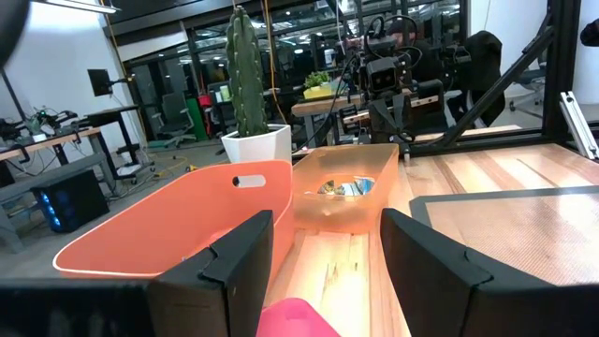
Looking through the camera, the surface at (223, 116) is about 15 ft away.
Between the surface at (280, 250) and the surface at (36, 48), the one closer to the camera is the surface at (280, 250).
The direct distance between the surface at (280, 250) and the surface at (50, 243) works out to 10 ft.
